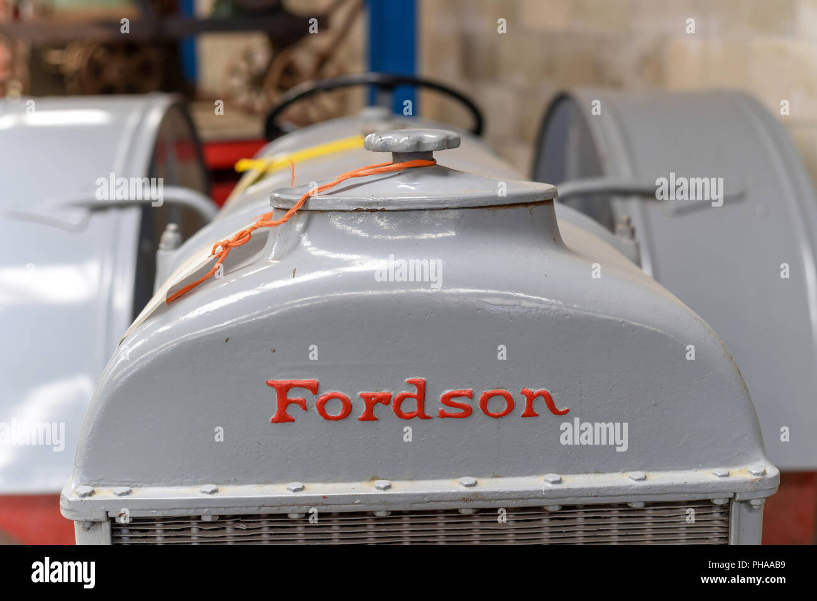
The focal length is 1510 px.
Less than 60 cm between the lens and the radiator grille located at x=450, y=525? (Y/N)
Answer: N
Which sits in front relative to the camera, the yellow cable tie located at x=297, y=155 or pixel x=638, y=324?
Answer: pixel x=638, y=324
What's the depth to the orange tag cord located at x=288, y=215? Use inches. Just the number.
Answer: 43.4
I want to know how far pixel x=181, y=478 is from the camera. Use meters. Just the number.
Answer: 1.091
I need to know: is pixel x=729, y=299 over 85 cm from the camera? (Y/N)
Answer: Y
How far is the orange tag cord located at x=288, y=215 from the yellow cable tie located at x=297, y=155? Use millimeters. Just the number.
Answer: 615
